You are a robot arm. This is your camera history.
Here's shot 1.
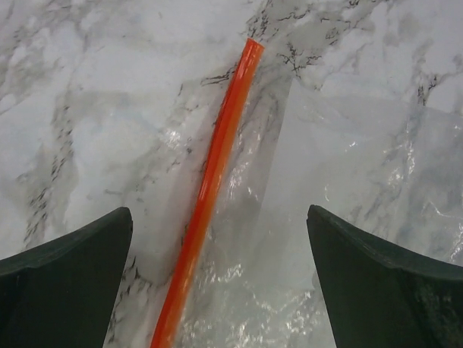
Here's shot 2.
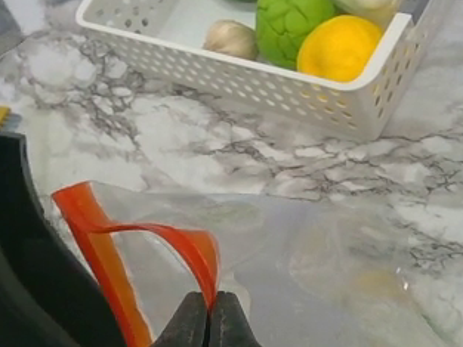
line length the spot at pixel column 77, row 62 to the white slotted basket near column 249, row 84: 10.1 in
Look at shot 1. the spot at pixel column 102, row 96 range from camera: 7.6 in
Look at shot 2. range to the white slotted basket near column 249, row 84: 18.2 in
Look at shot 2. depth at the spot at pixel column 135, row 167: 21.1 in
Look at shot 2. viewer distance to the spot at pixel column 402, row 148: 17.0 in
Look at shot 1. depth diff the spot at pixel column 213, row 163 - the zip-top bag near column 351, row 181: -1.3 in
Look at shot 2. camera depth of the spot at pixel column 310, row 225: 17.1 in
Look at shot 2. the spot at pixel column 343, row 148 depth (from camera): 17.9 in
